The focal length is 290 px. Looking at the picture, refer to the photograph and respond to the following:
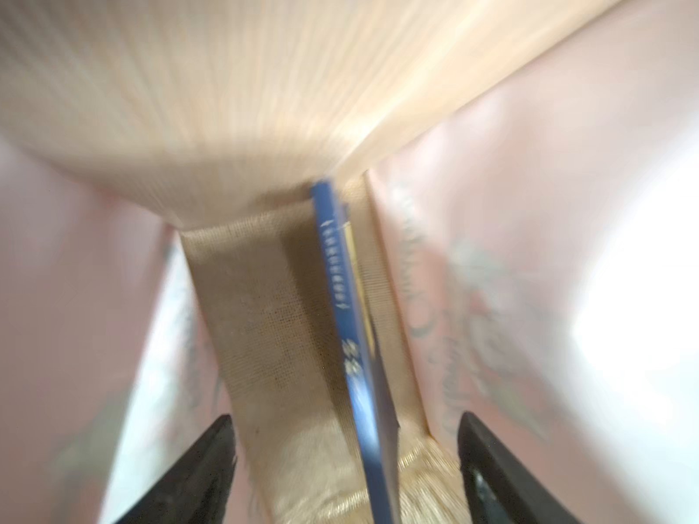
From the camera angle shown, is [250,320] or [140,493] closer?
[140,493]

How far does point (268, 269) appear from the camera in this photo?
22.5cm

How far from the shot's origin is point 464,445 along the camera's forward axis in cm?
9.0

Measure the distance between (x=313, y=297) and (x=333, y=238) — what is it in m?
0.136

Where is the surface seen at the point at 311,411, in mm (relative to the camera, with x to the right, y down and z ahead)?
(-31, 111, 234)

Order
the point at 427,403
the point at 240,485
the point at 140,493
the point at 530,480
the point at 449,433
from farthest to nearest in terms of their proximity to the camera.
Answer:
the point at 427,403 → the point at 449,433 → the point at 240,485 → the point at 140,493 → the point at 530,480

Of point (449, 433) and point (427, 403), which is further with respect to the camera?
point (427, 403)

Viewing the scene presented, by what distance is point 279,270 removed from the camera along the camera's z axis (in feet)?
0.751

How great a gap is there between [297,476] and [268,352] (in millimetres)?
94

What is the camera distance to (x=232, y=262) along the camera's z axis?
0.214 metres

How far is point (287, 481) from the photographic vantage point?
0.224 m

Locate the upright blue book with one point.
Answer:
(346,318)

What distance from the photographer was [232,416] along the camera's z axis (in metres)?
0.207

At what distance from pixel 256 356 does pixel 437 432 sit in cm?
17.2

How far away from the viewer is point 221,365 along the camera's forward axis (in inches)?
8.19

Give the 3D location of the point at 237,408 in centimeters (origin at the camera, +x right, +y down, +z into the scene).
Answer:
(-8.2, 10.0, 21.1)

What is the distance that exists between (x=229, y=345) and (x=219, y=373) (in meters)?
0.018

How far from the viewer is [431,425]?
266mm
